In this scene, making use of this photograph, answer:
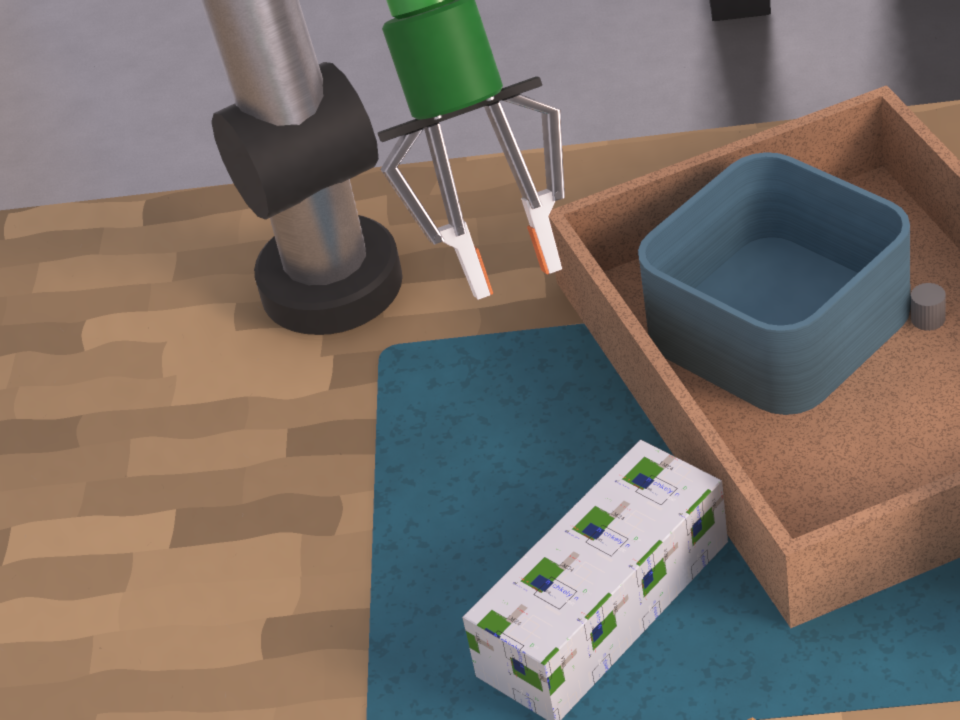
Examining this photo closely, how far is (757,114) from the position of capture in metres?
2.921

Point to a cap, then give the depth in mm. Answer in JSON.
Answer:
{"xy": [928, 306], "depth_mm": 1625}

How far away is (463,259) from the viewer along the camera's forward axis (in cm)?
135.1

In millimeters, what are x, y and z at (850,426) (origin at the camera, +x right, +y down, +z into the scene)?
(270, 48, 1582)

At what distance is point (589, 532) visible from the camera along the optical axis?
1461 millimetres

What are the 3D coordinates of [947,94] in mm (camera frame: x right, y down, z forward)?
(623, -354, 2895)

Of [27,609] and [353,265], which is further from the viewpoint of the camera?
[353,265]

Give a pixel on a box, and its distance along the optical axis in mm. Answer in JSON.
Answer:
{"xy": [596, 580], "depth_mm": 1430}

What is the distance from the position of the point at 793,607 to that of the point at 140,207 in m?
0.734

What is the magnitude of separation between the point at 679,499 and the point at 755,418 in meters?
0.156

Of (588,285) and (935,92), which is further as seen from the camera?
(935,92)

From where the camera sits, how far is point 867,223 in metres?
1.649

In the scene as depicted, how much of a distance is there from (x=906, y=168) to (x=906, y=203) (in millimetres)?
28

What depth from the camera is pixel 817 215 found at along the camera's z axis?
1.687m

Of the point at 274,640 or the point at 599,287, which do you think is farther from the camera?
the point at 599,287

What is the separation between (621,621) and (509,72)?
1.723 metres

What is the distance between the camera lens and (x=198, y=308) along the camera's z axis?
1.784 metres

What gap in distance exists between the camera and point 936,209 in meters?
1.715

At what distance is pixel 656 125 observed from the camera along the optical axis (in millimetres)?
2934
